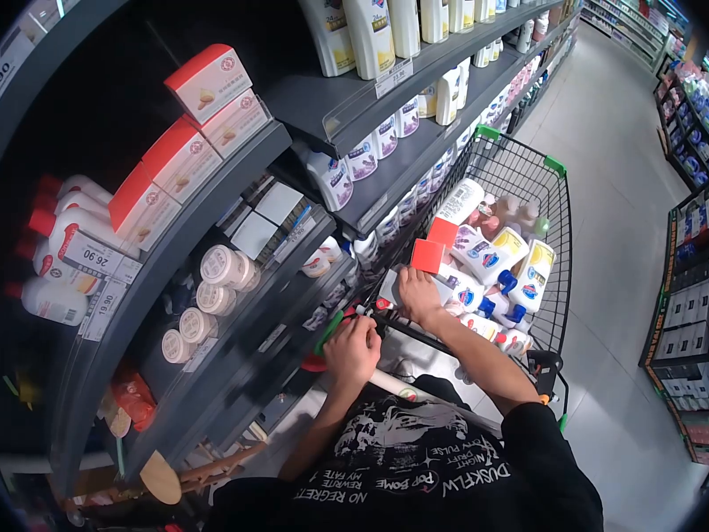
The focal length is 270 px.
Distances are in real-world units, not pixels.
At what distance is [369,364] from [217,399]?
51.2cm

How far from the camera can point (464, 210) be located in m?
0.710

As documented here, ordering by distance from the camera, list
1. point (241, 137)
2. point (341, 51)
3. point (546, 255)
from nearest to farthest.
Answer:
1. point (241, 137)
2. point (341, 51)
3. point (546, 255)

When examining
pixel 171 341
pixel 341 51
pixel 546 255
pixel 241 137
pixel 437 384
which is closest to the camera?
pixel 241 137

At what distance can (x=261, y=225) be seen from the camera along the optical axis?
0.440m

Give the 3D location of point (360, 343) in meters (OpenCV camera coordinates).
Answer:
(0.009, 0.119, 0.408)

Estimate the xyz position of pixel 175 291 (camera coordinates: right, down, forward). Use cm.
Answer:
(-34.9, 4.8, 44.6)

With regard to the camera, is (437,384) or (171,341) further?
(437,384)

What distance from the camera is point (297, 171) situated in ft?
2.446

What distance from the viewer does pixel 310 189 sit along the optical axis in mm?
736

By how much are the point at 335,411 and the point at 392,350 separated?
3.306ft

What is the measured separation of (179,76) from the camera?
17.8 cm

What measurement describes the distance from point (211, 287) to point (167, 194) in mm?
256

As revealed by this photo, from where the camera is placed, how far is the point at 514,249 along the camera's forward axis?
64.9cm

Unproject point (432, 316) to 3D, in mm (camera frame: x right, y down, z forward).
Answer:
(141, 90, 471)

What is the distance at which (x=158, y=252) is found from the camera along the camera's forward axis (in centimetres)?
23.7

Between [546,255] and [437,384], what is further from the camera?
[546,255]

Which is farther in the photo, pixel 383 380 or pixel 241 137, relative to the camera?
pixel 383 380

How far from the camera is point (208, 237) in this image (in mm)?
455

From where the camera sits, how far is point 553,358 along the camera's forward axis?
439 millimetres

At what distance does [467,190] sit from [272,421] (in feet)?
4.265

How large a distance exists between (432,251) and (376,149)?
310 millimetres

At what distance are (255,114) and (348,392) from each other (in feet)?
1.319
